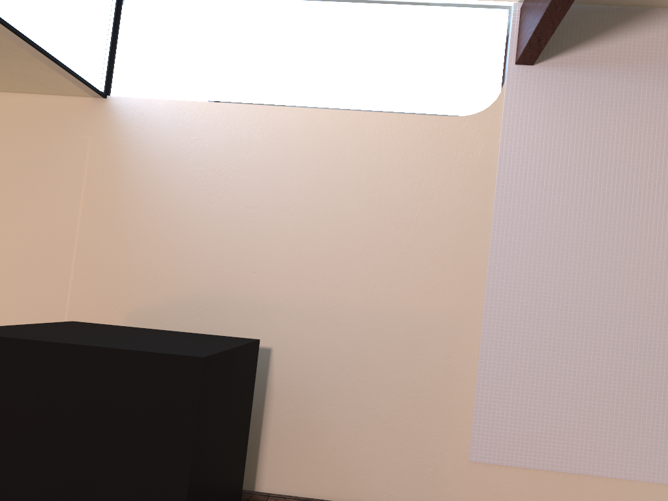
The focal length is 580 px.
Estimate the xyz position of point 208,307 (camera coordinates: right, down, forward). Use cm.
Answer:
(-63, 17, 290)

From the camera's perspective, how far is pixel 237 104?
297 cm

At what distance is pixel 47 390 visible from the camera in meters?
1.80

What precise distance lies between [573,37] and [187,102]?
1970 mm

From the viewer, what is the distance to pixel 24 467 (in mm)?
1798

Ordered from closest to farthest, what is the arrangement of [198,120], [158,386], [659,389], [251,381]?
[158,386] → [251,381] → [659,389] → [198,120]

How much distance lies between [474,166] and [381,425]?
1.35m

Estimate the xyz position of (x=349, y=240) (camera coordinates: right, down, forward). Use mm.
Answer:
(76, -164, 2859)

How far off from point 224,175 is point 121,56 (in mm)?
913

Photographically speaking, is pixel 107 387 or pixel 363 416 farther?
pixel 363 416

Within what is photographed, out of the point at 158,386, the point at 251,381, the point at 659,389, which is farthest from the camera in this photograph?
the point at 659,389

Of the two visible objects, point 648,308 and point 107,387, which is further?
point 648,308

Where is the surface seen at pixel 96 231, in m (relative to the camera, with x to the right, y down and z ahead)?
(-1.22, -0.21, 2.97)

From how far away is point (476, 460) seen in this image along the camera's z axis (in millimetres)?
2770

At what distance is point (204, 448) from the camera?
188cm

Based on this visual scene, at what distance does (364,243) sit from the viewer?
2851mm

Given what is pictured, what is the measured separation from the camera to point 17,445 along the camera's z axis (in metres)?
1.80

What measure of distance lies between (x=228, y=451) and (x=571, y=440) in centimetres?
162

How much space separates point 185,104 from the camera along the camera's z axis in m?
3.00

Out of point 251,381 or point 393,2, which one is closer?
point 251,381

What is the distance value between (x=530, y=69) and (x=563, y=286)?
1084 millimetres

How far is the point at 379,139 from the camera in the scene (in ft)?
9.48

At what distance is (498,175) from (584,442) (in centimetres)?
133
